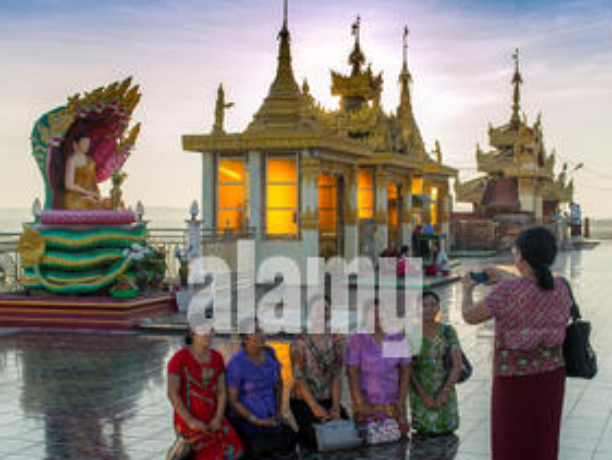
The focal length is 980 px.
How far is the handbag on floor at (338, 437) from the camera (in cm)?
777.0
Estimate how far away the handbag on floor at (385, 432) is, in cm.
798.4
